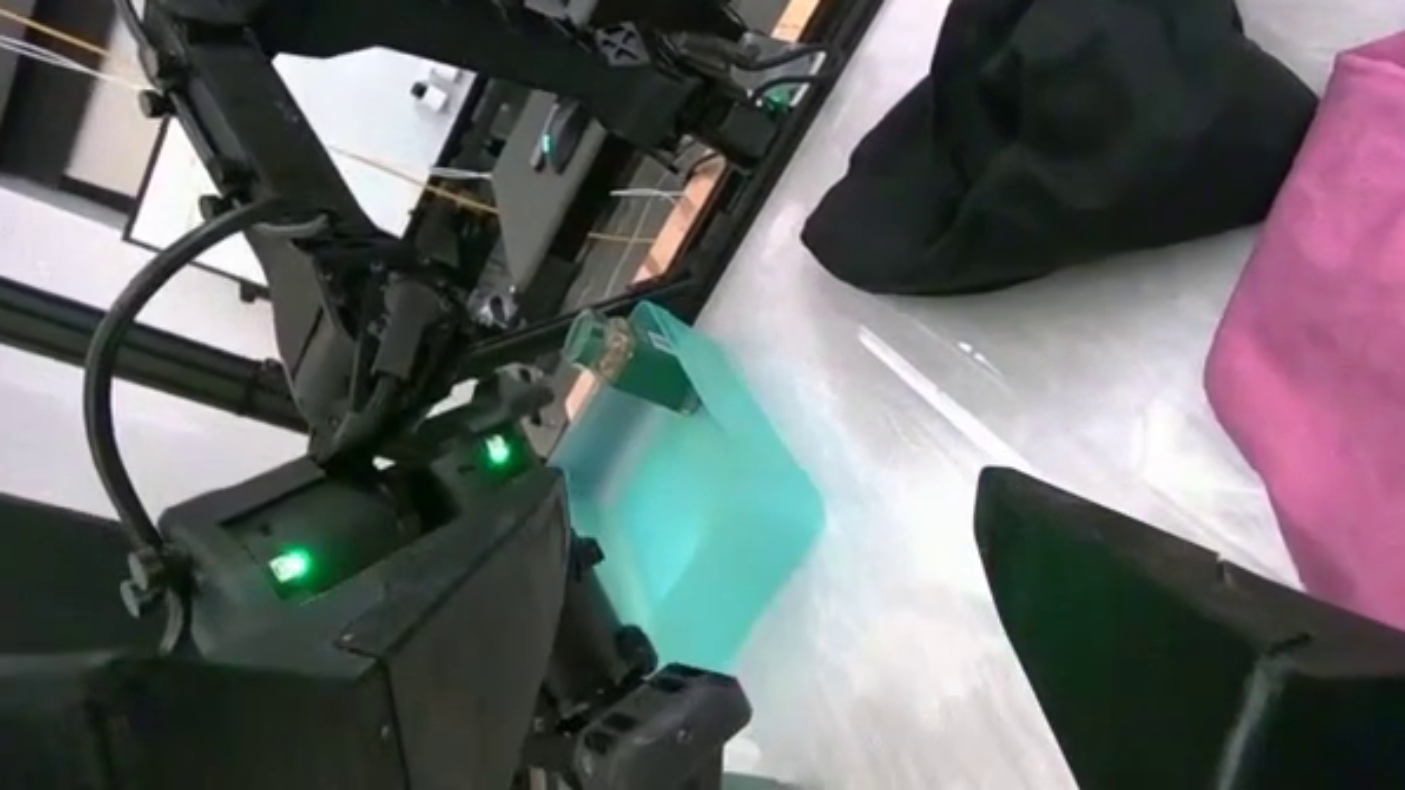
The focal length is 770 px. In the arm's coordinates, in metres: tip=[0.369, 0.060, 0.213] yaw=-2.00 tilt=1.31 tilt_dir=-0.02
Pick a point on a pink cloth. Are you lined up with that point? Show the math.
Pink cloth: at (1326, 378)
Where the gripper would land if lowered vertically: right of the picture
Offset right in the picture: about 0.033 m (measured in the arm's xy plane; from this camera angle, the point appears left of the landing spot)
Offset up in the picture: about 0.088 m
Picture right, in the arm's axes = (cos(yaw), sin(yaw)) = (cos(-2.00), sin(-2.00)) = (-0.416, -0.909)
Picture up, in the arm's axes = (-sin(yaw), cos(yaw)) = (0.909, -0.416)
Move = offset right * picture right + offset up * picture up = 0.033 * (-0.416, -0.909) + 0.088 * (0.909, -0.416) = (0.066, -0.067) m
New position = tip + move = (0.369, 0.060) + (0.066, -0.067) = (0.435, -0.007) m
Distance to move = sqrt(0.066^2 + (-0.067)^2) = 0.094 m
Lined up (within 0.02 m)? 0.094 >= 0.02, so no
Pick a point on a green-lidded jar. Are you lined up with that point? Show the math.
Green-lidded jar: at (618, 350)
Where the gripper would land if lowered vertically: right of the picture
Offset right in the picture: about -0.287 m
Offset up in the picture: about 0.307 m
Picture right, in the arm's axes = (cos(yaw), sin(yaw)) = (cos(-2.00), sin(-2.00)) = (-0.416, -0.909)
Picture up, in the arm's axes = (-sin(yaw), cos(yaw)) = (0.909, -0.416)
Move = offset right * picture right + offset up * picture up = -0.287 * (-0.416, -0.909) + 0.307 * (0.909, -0.416) = (0.398, 0.133) m
New position = tip + move = (0.369, 0.060) + (0.398, 0.133) = (0.767, 0.193) m
Distance to move = sqrt(0.398^2 + 0.133^2) = 0.420 m
Lined up (within 0.02 m)? 0.420 >= 0.02, so no
